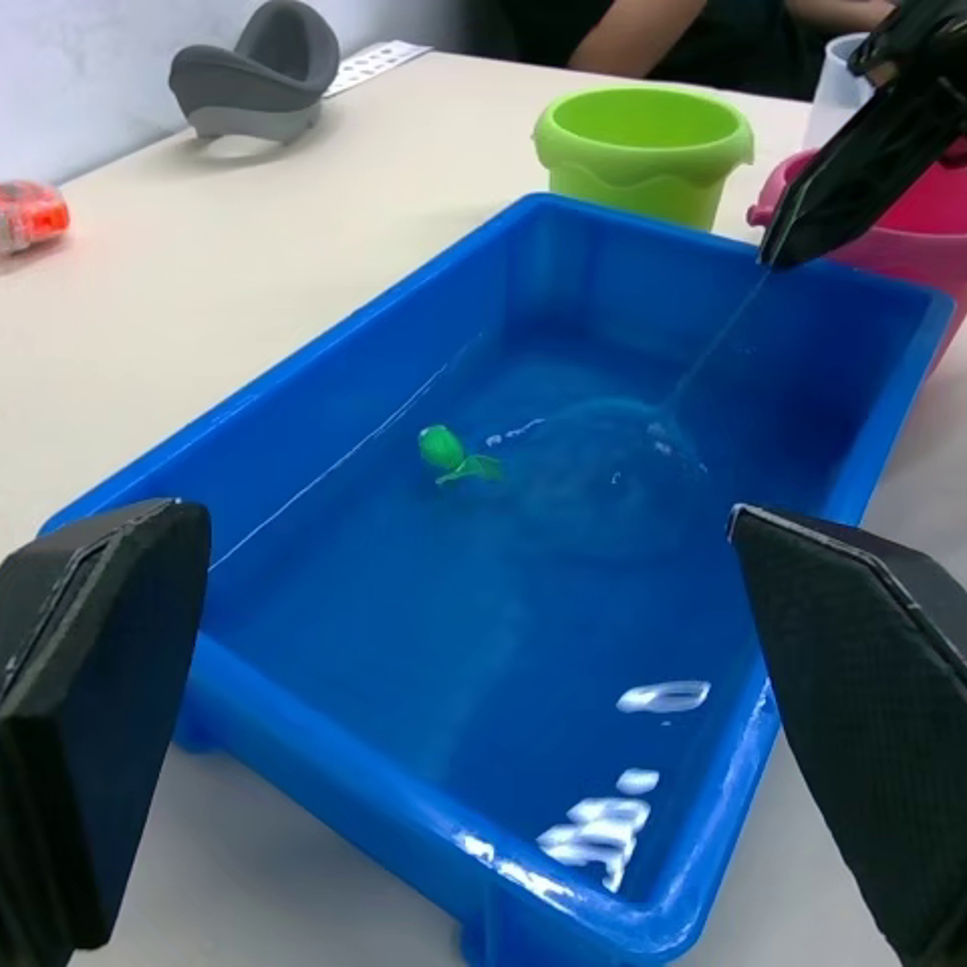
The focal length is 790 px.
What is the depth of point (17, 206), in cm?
52.1
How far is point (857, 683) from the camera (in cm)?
7.4
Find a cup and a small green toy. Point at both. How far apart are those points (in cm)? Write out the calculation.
Cup: pixel (631, 170), depth ≈ 39.5 cm
Small green toy: pixel (442, 452), depth ≈ 32.2 cm
Gap in the image plane ≈ 17.3 cm
Depth gap = 39.5 - 32.2 = 7.3 cm
Total distance = √(gap in the image plane² + depth gap²) = √(17.3² + 7.3²) = 18.8 cm
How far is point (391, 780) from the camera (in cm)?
16.7
